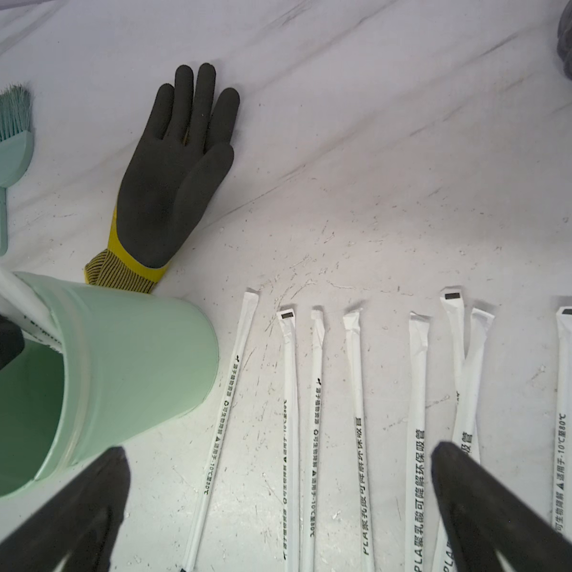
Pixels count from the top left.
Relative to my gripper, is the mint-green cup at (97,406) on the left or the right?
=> Looks like left.
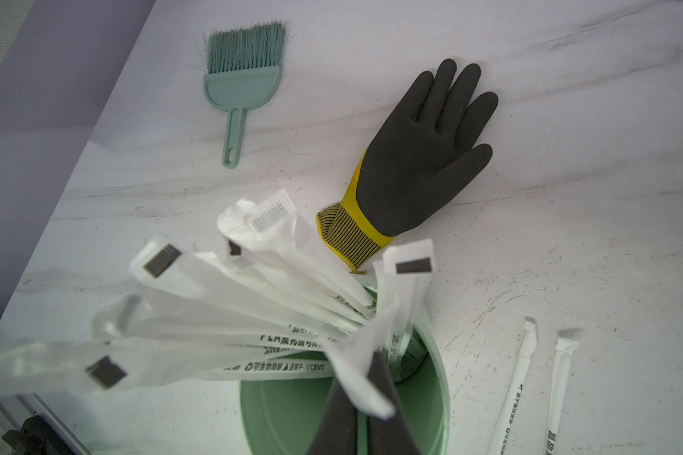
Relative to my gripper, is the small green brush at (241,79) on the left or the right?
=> Looks like left.
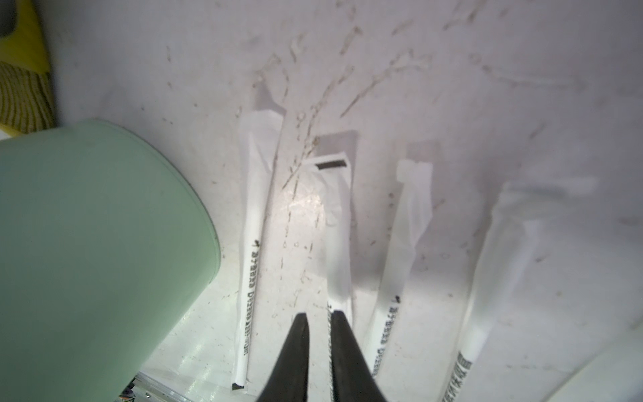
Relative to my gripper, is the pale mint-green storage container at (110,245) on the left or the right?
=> Looks like left.
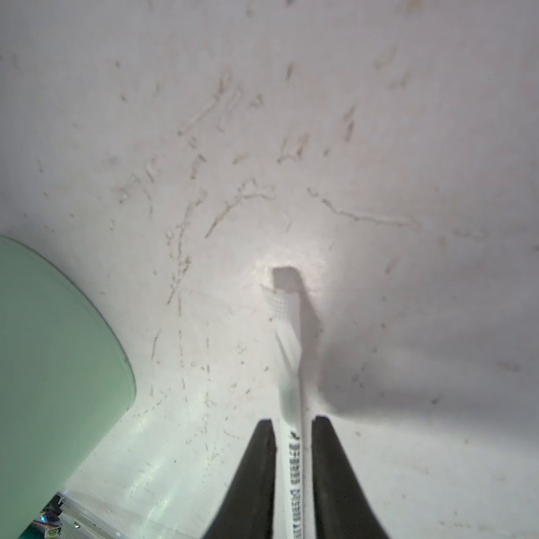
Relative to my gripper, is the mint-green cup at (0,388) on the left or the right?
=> Looks like left.
